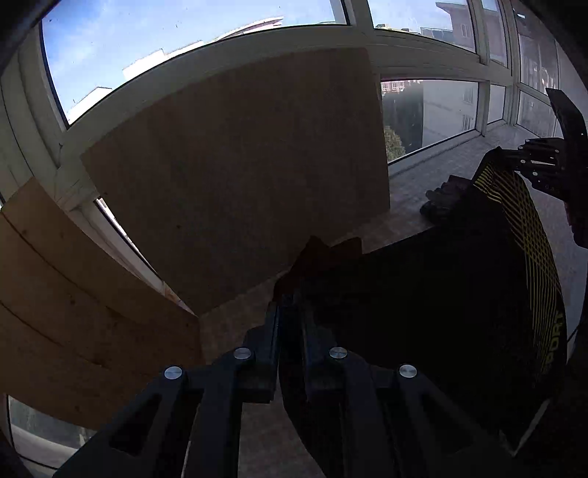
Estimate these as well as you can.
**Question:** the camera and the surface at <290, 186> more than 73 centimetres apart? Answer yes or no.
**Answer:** no

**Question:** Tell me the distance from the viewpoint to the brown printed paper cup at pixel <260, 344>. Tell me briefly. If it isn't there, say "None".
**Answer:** None

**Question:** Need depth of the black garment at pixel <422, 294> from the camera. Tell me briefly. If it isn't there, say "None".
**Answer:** Approximately 16.6 centimetres.

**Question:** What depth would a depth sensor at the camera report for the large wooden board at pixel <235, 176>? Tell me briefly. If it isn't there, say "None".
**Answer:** Approximately 31.1 centimetres.

